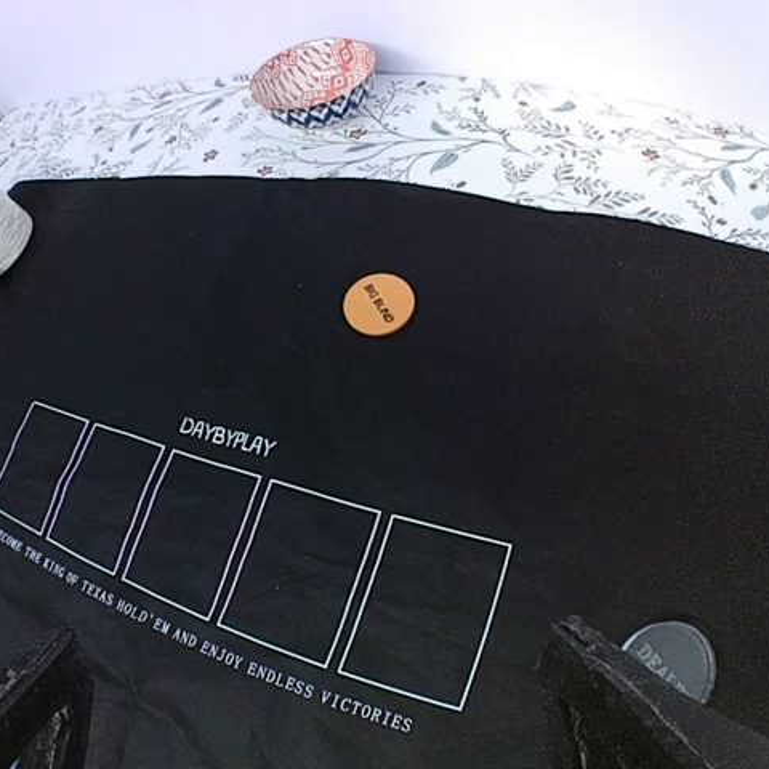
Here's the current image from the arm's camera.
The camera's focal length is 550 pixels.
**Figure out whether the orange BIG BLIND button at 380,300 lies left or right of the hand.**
I'm going with right.

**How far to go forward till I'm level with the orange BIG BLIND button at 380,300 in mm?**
Looks like 291 mm.

